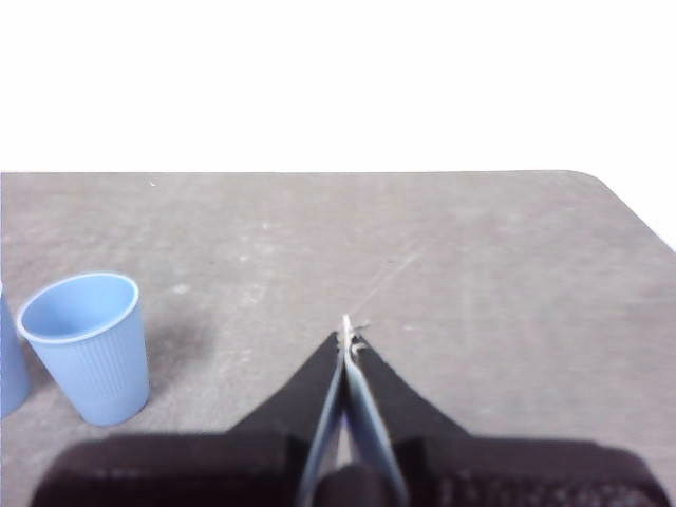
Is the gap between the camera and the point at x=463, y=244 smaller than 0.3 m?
Nope.
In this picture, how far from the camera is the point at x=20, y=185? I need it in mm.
The depth of the point at x=20, y=185 is 752 mm.
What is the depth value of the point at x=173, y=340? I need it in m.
Seen from the camera, the point at x=173, y=340 lies at a depth of 0.472 m.
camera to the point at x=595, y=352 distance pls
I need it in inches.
From the viewpoint of this photo, the point at x=595, y=352 is 17.8 in away.
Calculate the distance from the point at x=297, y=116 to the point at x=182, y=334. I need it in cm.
A string stretched from the point at x=297, y=116 to the point at x=182, y=334 would measure 42.3 cm.
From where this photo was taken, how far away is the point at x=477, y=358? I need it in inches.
The range from the camera to the point at x=477, y=358 is 17.7 in.
